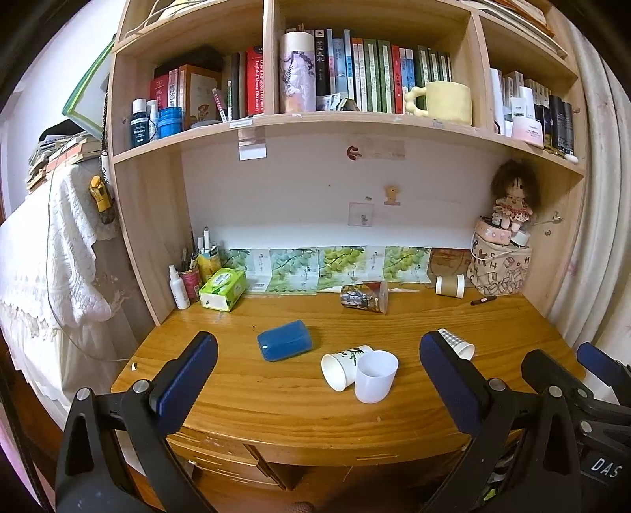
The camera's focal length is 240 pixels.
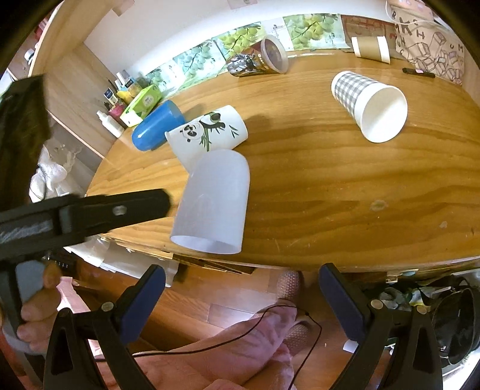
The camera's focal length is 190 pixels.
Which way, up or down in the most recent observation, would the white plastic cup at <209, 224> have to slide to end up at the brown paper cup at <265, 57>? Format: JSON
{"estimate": "up"}

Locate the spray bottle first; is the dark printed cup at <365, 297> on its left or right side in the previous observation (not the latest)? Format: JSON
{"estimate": "right"}

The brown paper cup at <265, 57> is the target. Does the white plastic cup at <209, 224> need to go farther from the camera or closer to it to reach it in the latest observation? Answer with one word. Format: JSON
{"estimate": "farther"}

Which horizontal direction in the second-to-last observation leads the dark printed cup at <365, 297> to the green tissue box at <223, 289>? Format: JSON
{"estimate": "left"}

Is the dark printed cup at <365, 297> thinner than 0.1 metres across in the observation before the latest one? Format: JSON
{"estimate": true}

